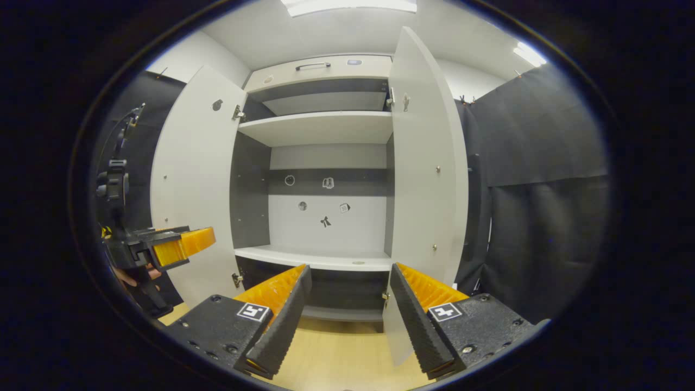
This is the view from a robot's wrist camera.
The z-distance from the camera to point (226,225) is 42 cm.
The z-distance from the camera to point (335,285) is 55 cm.
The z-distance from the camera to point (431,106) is 16 cm.
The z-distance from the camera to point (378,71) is 38 cm.
